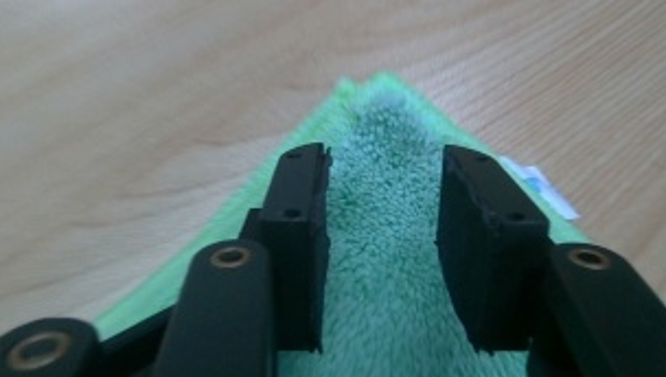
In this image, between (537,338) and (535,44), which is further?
(535,44)

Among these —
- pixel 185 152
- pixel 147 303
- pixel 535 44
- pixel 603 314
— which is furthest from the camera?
pixel 535 44

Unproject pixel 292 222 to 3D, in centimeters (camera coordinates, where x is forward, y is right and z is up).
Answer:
(7.7, -0.6, -0.5)

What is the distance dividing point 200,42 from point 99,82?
0.030 metres

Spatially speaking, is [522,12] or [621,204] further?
[522,12]

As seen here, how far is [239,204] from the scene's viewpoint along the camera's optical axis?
123mm

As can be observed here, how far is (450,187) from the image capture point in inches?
3.72

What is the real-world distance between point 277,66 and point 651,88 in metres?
0.125

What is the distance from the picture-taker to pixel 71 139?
0.411 feet

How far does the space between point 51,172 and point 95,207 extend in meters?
0.015

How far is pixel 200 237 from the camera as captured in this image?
11.9 cm

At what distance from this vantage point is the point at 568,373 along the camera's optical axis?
0.215 feet

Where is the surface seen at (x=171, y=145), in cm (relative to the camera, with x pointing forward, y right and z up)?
(12.8, -4.2, 1.1)

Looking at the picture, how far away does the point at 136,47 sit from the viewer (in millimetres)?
138

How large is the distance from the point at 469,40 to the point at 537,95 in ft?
0.092

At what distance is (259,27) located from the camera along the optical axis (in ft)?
0.479

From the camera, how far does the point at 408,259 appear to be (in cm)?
11.2
